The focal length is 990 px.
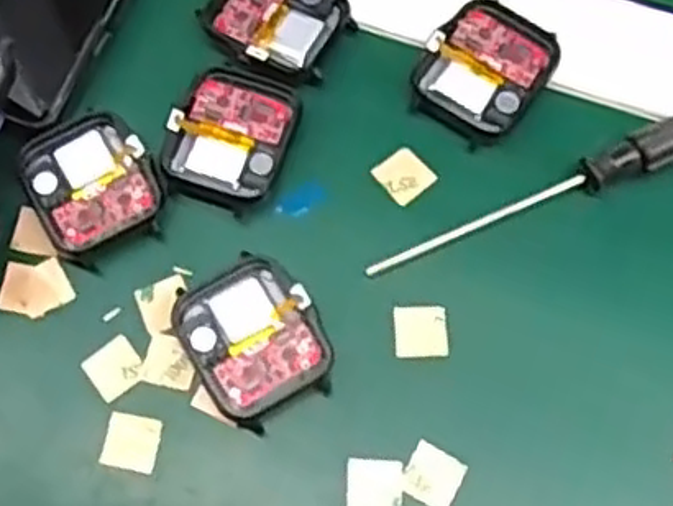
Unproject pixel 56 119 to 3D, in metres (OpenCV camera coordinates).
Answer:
(-0.090, -0.043, 0.314)

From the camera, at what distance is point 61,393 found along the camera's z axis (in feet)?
0.95

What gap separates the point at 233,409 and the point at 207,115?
9.5 centimetres

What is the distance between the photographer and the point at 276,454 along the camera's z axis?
0.29m

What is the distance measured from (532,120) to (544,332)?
6.9 cm

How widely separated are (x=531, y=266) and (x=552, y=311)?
0.01 metres

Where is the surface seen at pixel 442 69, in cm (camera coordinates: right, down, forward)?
(3.4, -6.0, 32.6)

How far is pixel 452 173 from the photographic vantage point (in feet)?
1.05

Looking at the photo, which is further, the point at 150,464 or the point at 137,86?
the point at 137,86

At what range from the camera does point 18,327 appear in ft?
0.99

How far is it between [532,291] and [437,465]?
0.200 ft

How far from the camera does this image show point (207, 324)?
294 millimetres

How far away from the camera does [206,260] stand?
305mm

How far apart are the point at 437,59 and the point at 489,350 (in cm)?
9.7

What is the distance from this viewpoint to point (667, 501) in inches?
11.35

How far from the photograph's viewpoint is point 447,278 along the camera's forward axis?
30.9 centimetres

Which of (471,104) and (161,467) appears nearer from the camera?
(161,467)

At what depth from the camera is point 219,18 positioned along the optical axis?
12.92 inches

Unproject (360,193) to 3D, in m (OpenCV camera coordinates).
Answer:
(0.007, -0.019, 0.316)

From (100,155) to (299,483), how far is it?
0.391 feet
